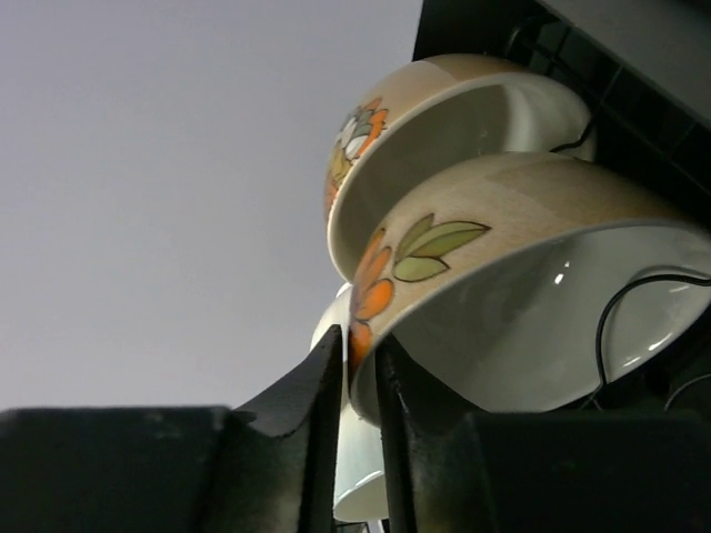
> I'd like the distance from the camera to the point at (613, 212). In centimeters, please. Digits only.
9.9
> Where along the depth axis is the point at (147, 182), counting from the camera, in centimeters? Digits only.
32.5
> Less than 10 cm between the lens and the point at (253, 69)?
nope
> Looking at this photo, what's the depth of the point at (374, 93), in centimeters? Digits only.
15.7
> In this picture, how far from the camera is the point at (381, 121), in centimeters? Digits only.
13.9
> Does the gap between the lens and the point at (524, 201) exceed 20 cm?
nope
